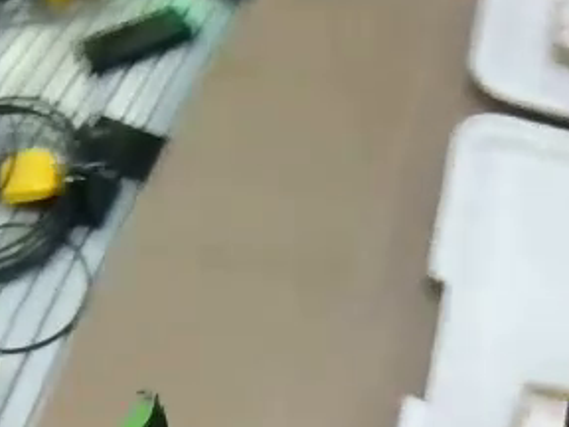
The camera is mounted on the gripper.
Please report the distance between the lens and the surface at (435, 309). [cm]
51.9 cm
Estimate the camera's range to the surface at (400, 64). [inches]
26.5 in
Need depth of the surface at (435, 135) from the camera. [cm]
62.1 cm
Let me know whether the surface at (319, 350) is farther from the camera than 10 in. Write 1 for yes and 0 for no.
1
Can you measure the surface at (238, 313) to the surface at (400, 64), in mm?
305 mm
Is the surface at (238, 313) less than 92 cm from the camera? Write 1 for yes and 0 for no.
1
